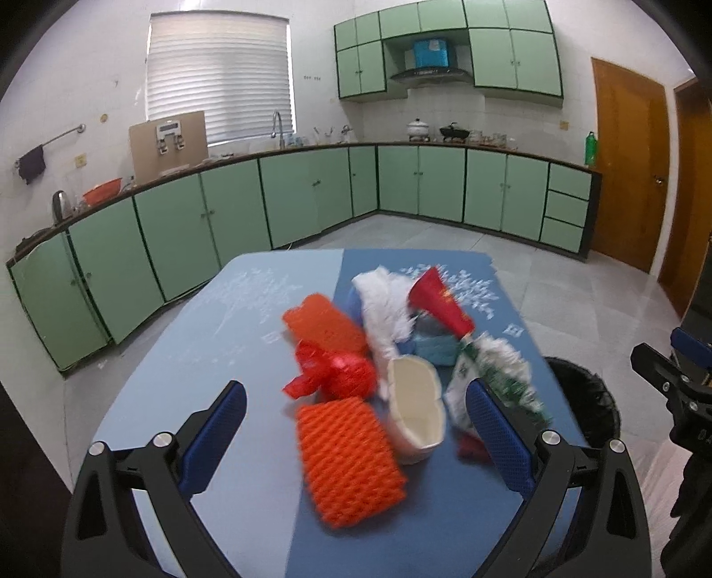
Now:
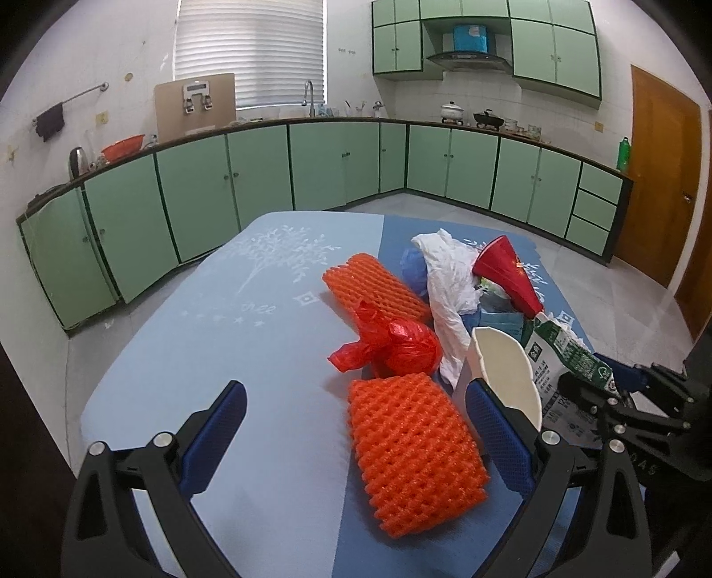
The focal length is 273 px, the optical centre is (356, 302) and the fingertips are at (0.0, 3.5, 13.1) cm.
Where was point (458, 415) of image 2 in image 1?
[381, 430]
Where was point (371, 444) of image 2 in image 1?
[310, 455]
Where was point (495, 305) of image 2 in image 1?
[434, 329]
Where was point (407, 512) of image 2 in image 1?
[337, 506]
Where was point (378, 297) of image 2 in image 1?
[327, 333]
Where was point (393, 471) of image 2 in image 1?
[326, 474]
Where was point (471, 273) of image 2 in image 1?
[406, 304]
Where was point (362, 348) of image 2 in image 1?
[306, 380]
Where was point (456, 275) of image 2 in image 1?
[389, 309]
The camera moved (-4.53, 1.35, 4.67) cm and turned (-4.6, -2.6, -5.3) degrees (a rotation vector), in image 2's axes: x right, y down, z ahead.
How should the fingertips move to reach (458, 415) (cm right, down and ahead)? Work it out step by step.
In image 1: (381, 430)
Lens distortion: too large to triangulate
Depth ≈ 15.3 cm
Right of the camera ≈ 6.4 cm
Down from the camera ≈ 7.1 cm
Offset = (right, down, depth) - fingertips = (6.4, 7.1, 15.3) - (0.0, 3.5, 13.1) = (6.4, 3.6, 2.2) cm
Would the fingertips close on that exact spot? no
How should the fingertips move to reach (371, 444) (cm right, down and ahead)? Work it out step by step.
In image 1: (310, 455)
Lens distortion: too large to triangulate
Depth ≈ 14.6 cm
Right of the camera ≈ 0.9 cm
Down from the camera ≈ 8.4 cm
Offset = (right, down, depth) - fingertips = (0.9, 8.4, 14.6) - (0.0, 3.5, 13.1) = (0.9, 4.9, 1.5) cm
Would the fingertips close on that exact spot? no
